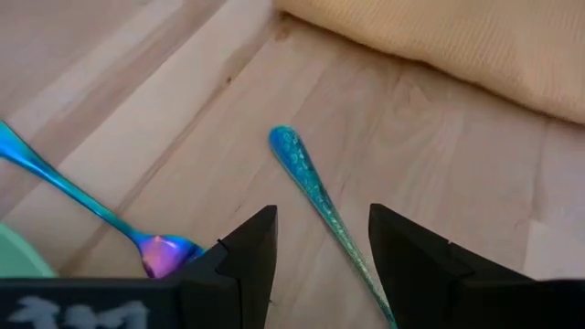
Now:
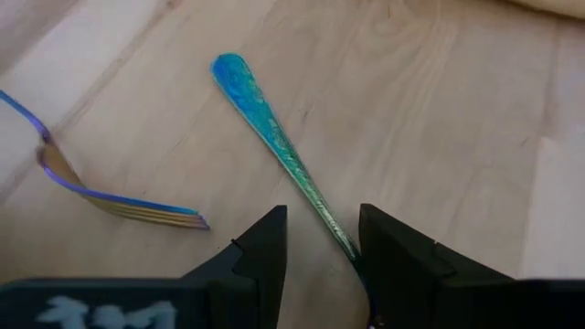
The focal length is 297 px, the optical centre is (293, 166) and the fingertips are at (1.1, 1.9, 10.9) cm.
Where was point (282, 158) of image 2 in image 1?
[329, 221]
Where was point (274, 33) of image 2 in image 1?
[317, 111]
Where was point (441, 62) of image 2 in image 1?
[452, 147]
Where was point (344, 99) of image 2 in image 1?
[374, 174]
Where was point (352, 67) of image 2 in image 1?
[379, 146]
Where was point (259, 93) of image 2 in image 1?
[308, 161]
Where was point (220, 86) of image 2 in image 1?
[276, 154]
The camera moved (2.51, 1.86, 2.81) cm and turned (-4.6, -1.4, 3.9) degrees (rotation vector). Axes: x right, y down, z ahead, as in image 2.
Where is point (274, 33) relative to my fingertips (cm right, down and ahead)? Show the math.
Same point in image 1: (317, 111)
Lens distortion: small
Corrected for the turn = (317, 111) rotated by (4.6, 1.4, -3.9) degrees = (320, 84)
Parallax in y = 84 − 33 = 51 px
Pixels from centre = 84 − 166 = -82 px
Depth = (focal length × move down − pixels from centre × move ahead) / parallax = (297 × 1.86 − (-82) × 2.81) / 51 = (552.42 − (-230.42)) / 51 = 782.84 / 51 = 15.3 cm
Right of the camera = (x − centre x) × depth / focal length = (274 − 293) × 15.3 / 297 = -1.0 cm
Down from the camera = (y − centre y) × depth / focal length = (33 − 166) × 15.3 / 297 = -6.9 cm
Offset = (right, down, depth) − fingertips = (-1.0, -6.9, 15.3) − (1.1, 1.9, 10.9) = (-2.1, -8.8, 4.4) cm
If I closed now, would that point be between the fingertips? no
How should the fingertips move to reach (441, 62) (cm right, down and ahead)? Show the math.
Same point in image 1: (452, 147)
Lens distortion: small
Corrected for the turn = (452, 147) rotated by (4.6, 1.4, -3.9) degrees = (461, 111)
Parallax in y = 111 − 62 = 49 px
Pixels from centre = 111 − 166 = -55 px
Depth = (focal length × move down − pixels from centre × move ahead) / parallax = (297 × 1.86 − (-55) × 2.81) / 49 = (552.42 − (-154.55)) / 49 = 706.97 / 49 = 14.4 cm
Right of the camera = (x − centre x) × depth / focal length = (441 − 293) × 14.4 / 297 = 7.2 cm
Down from the camera = (y − centre y) × depth / focal length = (62 − 166) × 14.4 / 297 = -5.0 cm
Offset = (right, down, depth) − fingertips = (7.2, -5.0, 14.4) − (1.1, 1.9, 10.9) = (6.1, -6.9, 3.5) cm
If I closed now, would that point be between the fingertips? no
